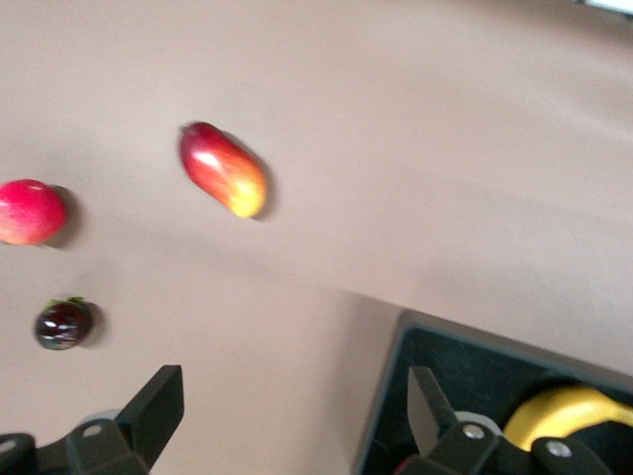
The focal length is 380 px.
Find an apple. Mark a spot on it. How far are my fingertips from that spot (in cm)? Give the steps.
Where the fingertips would meet: pixel (295, 386), depth ≈ 16.4 cm
Apple: pixel (32, 207), depth ≈ 44.1 cm
Ahead = object depth - fingertip depth = 44.1 - 16.4 = 27.7 cm
Right of the fingertips ≈ -32.4 cm
Down from the fingertips ≈ -10.2 cm
Distance = √(ahead² + right² + down²) = √(27.7² + (-32.4)² + (-10.2)²) = 43.8 cm
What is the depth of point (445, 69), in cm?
41.8
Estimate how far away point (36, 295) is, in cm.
50.9
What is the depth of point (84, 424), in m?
0.105
